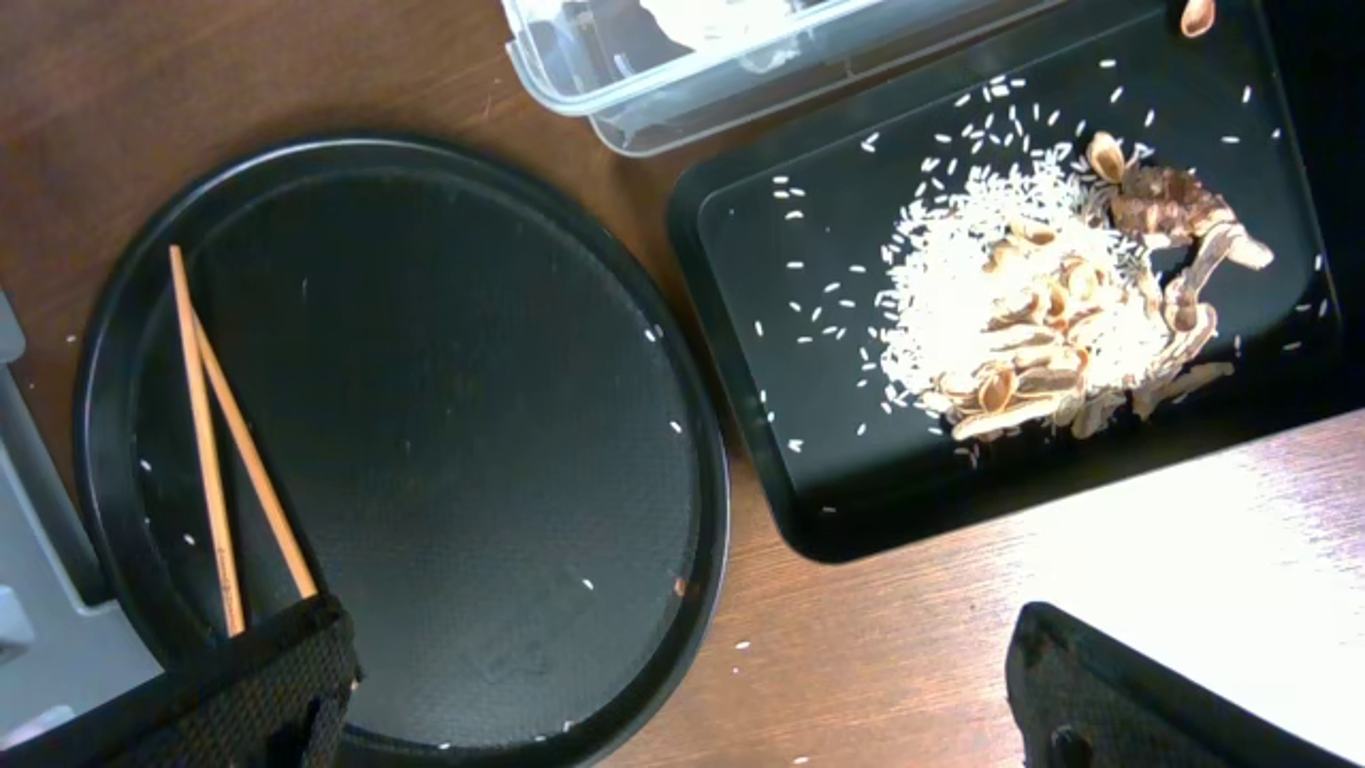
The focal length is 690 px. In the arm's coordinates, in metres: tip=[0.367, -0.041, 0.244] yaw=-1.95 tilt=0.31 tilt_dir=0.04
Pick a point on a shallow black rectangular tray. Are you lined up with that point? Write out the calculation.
Shallow black rectangular tray: at (879, 489)
Going straight down, the gripper lands at: (745, 383)
Offset right in the picture ~ 0.066 m
Offset up in the picture ~ -0.051 m
Picture right, in the arm's axes = (cos(yaw), sin(yaw)) = (cos(-1.95), sin(-1.95)) = (-0.370, -0.929)
Picture up, in the arm's axes = (-sin(yaw), cos(yaw)) = (0.929, -0.370)
Move = offset right * picture right + offset up * picture up = 0.066 * (-0.370, -0.929) + (-0.051) * (0.929, -0.370) = (-0.072, -0.042) m
Target = tip + move = (0.367, -0.041) + (-0.072, -0.042) = (0.295, -0.083) m
Length of the move = sqrt((-0.072)**2 + (-0.042)**2) = 0.083 m
Lined up (within 0.02 m)? 0.083 >= 0.02, so no
